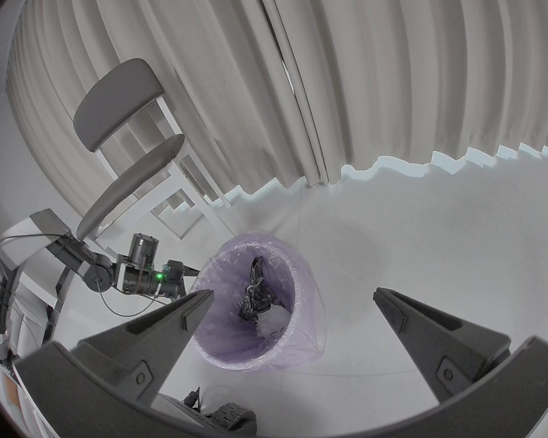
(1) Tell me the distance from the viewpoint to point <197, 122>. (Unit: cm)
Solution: 70.7
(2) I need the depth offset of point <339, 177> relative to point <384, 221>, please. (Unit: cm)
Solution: 15.9
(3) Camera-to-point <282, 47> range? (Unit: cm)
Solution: 35.8
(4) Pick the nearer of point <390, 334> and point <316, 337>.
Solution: point <316, 337>
